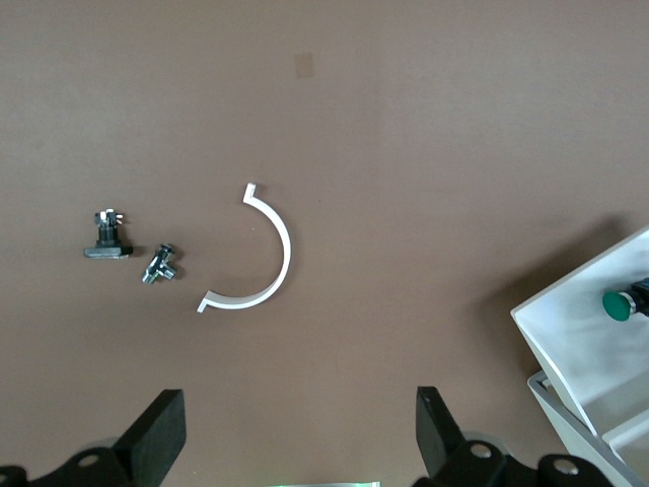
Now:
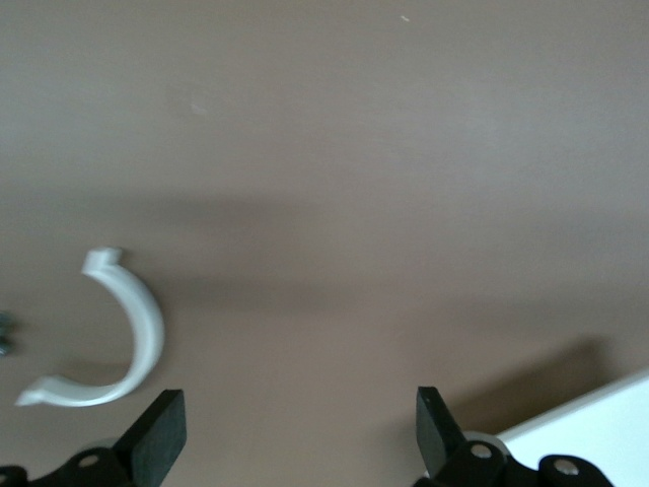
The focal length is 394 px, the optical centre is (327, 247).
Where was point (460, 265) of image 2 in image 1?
[512, 168]
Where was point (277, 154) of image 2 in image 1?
[372, 99]
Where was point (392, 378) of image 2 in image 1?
[468, 264]
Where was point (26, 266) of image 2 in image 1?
[187, 206]
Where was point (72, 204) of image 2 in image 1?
[220, 154]
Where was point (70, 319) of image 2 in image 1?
[221, 245]
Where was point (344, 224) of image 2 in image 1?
[424, 147]
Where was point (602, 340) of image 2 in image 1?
[622, 215]
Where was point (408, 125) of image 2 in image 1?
[465, 66]
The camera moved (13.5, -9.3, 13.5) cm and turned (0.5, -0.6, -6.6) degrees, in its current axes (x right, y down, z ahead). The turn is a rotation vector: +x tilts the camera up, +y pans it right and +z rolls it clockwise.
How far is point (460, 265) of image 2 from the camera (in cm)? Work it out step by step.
Same point in image 1: (512, 168)
Lens distortion: small
Corrected for the turn = (512, 168) rotated by (-0.5, 0.6, 6.6) degrees = (524, 193)
Disparity in y = 193 - 265 = -72 px
Pixels from centre = 193 - 247 = -54 px
Depth = (focal length * move down - pixels from centre * move ahead) / disparity = (394 * (-9.3) - (-54) * 13.5) / (-72) = (-3664.2 - (-729)) / (-72) = -2935.2 / (-72) = 40.8 cm
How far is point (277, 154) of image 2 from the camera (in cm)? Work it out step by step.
Same point in image 1: (372, 99)
Lens distortion: small
Corrected for the turn = (372, 99) rotated by (-0.5, 0.6, 6.6) degrees = (393, 109)
Disparity in x = 393 - 277 = 116 px
Pixels from centre = 393 - 327 = 66 px
Depth = (focal length * move right - pixels from centre * move ahead) / disparity = (394 * 13.5 - 66 * 13.5) / 116 = (5319 - 891) / 116 = 4428 / 116 = 38.2 cm
